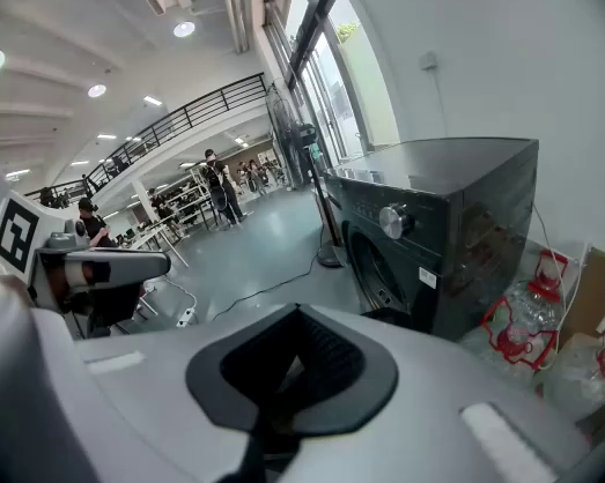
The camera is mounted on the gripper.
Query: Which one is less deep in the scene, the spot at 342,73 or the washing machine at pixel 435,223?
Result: Looks like the washing machine at pixel 435,223.
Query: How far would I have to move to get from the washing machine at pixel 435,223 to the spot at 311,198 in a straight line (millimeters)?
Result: 3206mm
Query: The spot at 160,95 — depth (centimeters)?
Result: Maybe 312.8cm.
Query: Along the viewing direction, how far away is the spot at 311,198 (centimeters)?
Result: Approximately 330.4cm.
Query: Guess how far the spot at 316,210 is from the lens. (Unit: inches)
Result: Somewhere near 104.2in.
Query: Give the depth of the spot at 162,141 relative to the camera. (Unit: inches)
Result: That's 164.1in.
